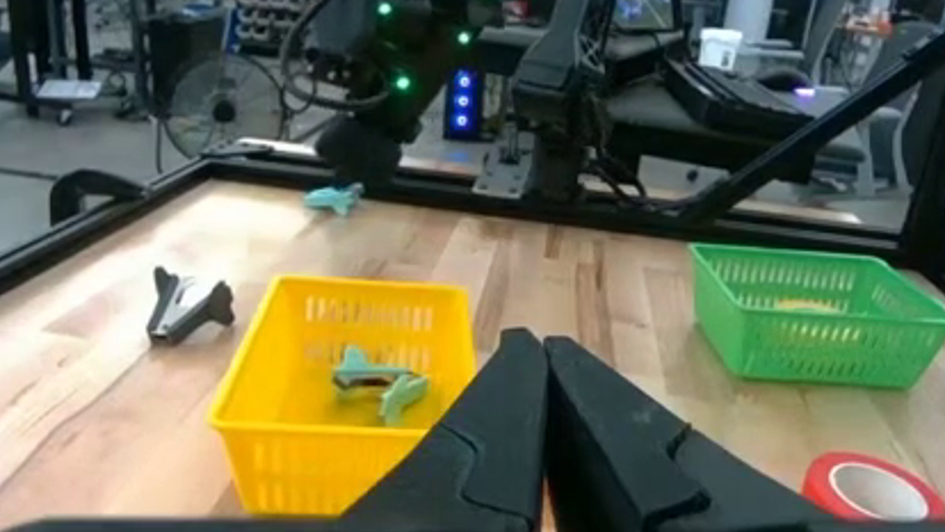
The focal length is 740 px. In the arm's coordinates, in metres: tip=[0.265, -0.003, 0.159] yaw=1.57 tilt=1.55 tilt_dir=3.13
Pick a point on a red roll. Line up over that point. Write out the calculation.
Red roll: at (861, 489)
Spot straight below the gripper: below the image
Gap right in the image ≈ 0.204 m
Gap up in the image ≈ 0.205 m
Image right, in the arm's axes = (cos(yaw), sin(yaw)) = (cos(1.57), sin(1.57)) = (0.001, 1.000)
Image up, in the arm's axes = (-sin(yaw), cos(yaw)) = (-1.000, 0.001)
Move = gap right × image right + gap up × image up = 0.204 × (0.001, 1.000) + 0.205 × (-1.000, 0.001) = (-0.205, 0.204) m
Target = tip + move = (0.265, -0.003) + (-0.205, 0.204) = (0.060, 0.201) m
Length of the move = √((-0.205)² + 0.204²) = 0.289 m
Lined up before moving (within 0.02 m)? 0.289 ≥ 0.02, so no
